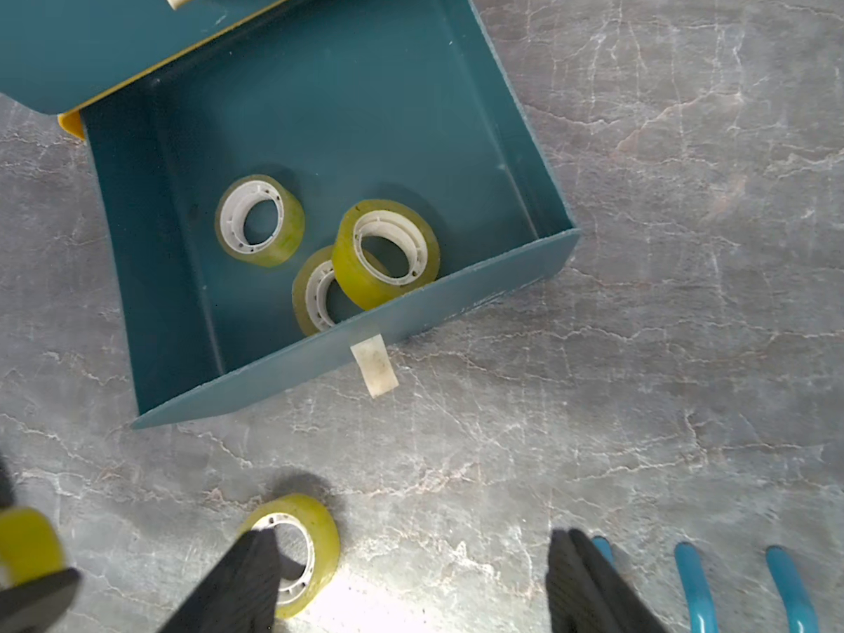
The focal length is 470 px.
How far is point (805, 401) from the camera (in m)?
0.194
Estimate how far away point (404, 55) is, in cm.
25.8
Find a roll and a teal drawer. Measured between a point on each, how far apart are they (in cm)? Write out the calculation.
Roll: pixel (257, 188), depth ≈ 24.8 cm
Teal drawer: pixel (355, 97), depth ≈ 26.0 cm
Gap in the image plane ≈ 7.0 cm
Depth gap = 26.0 − 24.8 = 1.2 cm
Total distance = √(gap in the image plane² + depth gap²) = √(7.0² + 1.2²) = 7.1 cm
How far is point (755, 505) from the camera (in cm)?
19.1
